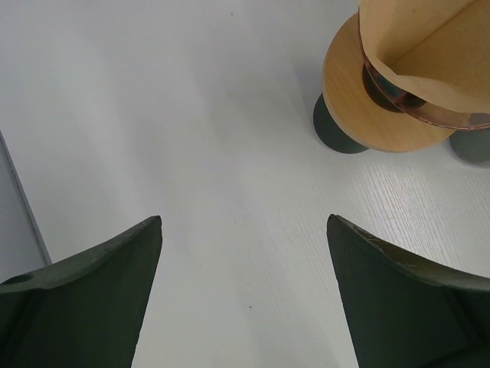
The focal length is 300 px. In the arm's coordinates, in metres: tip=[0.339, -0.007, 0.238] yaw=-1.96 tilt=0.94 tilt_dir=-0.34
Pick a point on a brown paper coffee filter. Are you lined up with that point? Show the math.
Brown paper coffee filter: at (427, 45)
Where the gripper would land if lowered straight down: (257, 210)
Offset right in the picture ≈ 0.127 m
Offset up in the picture ≈ 0.121 m
Picture right, in the arm's axes = (cos(yaw), sin(yaw)) = (cos(-1.96), sin(-1.96)) = (-0.379, -0.925)
Picture up, in the arm's axes = (-sin(yaw), cos(yaw)) = (0.925, -0.379)
Move = offset right × picture right + offset up × picture up = 0.127 × (-0.379, -0.925) + 0.121 × (0.925, -0.379) = (0.064, -0.163) m
New position = tip + move = (0.339, -0.007) + (0.064, -0.163) = (0.403, -0.170) m
Distance to move = √(0.064² + (-0.163)²) = 0.175 m
Lined up (within 0.02 m)? 0.175 ≥ 0.02, so no
